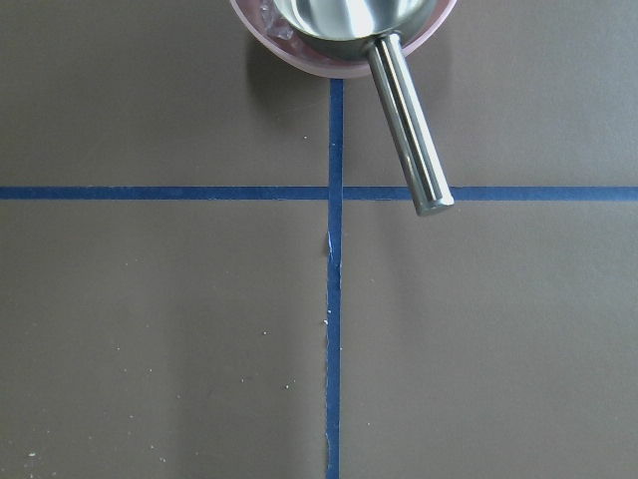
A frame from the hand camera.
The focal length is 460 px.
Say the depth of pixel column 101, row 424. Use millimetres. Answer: 351 millimetres
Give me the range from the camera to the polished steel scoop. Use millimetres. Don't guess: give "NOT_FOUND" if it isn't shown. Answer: 233 millimetres
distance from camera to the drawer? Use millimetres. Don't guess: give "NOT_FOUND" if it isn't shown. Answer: NOT_FOUND
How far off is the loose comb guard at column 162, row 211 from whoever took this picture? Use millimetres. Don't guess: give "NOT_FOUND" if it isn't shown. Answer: NOT_FOUND
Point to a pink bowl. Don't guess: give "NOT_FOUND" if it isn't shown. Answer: column 319, row 69
